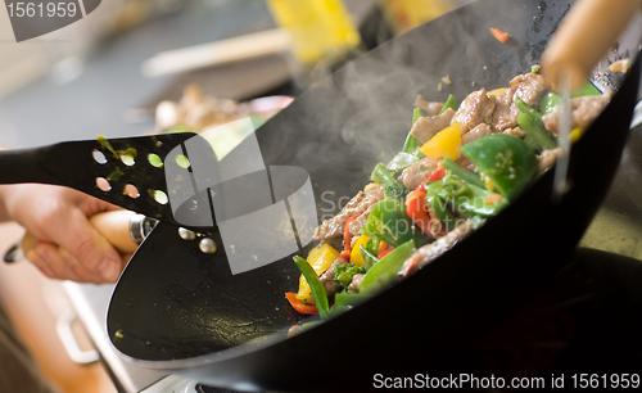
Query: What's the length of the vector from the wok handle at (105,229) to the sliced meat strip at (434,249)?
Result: It's about 11.2 inches.
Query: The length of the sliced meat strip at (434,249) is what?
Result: 2.0 inches.
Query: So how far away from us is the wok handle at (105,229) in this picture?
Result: The depth is 19.1 inches.
